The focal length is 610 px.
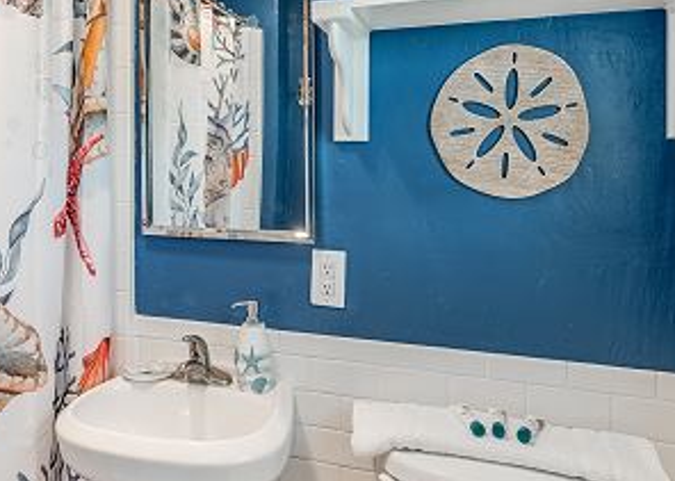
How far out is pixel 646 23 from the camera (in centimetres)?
124

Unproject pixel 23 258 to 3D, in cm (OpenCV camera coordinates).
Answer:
(-69, 4, 125)

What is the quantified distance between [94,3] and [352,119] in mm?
711

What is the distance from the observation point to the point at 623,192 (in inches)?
51.0

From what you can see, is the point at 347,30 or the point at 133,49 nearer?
the point at 347,30

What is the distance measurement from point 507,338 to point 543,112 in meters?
0.46

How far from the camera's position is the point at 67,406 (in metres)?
1.36

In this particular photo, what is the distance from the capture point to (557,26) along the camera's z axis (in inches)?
50.0

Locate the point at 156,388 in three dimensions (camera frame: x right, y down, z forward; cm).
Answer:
(-44, 35, 144)

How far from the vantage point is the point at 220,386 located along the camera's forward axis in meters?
1.44

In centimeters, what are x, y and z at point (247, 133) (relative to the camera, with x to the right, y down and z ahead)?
(-23, -27, 147)

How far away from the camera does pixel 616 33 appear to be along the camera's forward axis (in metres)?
1.26

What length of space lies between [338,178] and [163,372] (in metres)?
0.62

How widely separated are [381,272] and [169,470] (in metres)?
0.61

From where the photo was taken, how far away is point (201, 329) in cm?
153

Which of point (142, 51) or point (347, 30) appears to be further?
point (142, 51)

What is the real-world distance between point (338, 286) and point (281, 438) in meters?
0.37

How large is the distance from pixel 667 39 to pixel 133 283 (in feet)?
4.23

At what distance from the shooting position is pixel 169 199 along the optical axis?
1544 millimetres

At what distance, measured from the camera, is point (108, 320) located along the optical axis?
5.07ft
